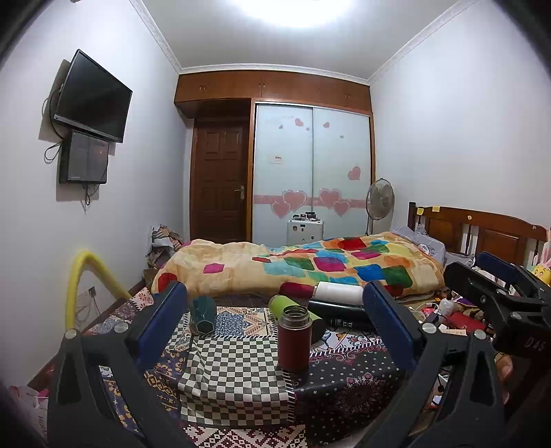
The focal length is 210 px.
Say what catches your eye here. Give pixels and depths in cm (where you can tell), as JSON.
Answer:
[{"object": "patterned tablecloth", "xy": [238, 379], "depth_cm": 29.6}, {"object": "colourful quilt", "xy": [310, 265], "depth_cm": 102.3}, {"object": "teal cup", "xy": [204, 314], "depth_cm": 44.3}, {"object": "dark red flask", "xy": [293, 339], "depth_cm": 31.2}, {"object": "yellow foam tube", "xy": [86, 256]}]

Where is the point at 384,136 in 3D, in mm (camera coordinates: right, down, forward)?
(1299, -1023, 2156)

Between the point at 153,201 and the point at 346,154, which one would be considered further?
the point at 346,154

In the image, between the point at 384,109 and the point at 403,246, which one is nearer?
the point at 403,246

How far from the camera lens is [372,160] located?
2.442 metres

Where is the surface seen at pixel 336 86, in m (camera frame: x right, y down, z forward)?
(0.791, -1.782, 2.292)

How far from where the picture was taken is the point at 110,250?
1.204m

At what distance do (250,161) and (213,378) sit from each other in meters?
2.281

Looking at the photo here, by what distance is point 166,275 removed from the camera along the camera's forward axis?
2.763 feet

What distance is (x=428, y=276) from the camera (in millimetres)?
916

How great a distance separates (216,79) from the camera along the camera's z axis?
216.8 centimetres

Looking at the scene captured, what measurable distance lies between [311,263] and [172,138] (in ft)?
7.694

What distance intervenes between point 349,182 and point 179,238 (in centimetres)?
206.9

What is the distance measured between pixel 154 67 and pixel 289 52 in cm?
150.1

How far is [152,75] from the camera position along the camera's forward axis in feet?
4.830

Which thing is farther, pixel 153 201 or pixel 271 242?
pixel 271 242

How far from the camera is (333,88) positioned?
2.293 metres

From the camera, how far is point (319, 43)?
1.628 metres
